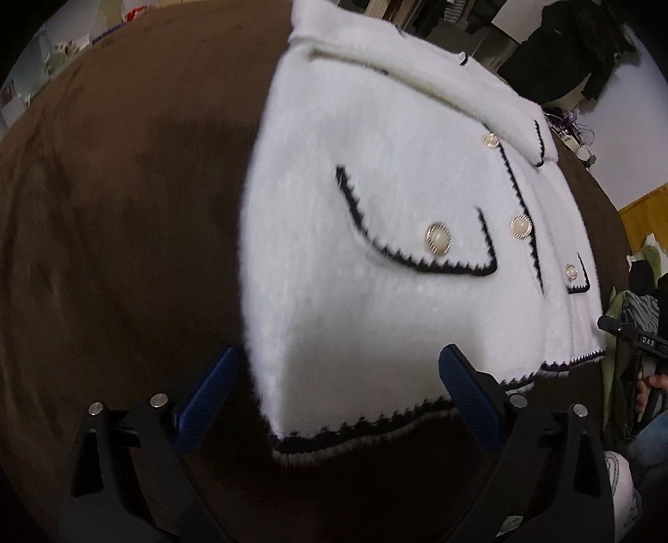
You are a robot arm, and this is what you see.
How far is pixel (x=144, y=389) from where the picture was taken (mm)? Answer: 88 mm.
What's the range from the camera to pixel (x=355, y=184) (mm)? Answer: Somewhere near 146 mm.
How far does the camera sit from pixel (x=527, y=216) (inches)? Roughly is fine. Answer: Estimated at 7 in.
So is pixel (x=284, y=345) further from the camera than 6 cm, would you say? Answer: Yes
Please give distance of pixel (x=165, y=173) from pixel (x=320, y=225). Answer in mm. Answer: They're about 102 mm apart.
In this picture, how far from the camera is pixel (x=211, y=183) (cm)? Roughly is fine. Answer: 13 cm from the camera.
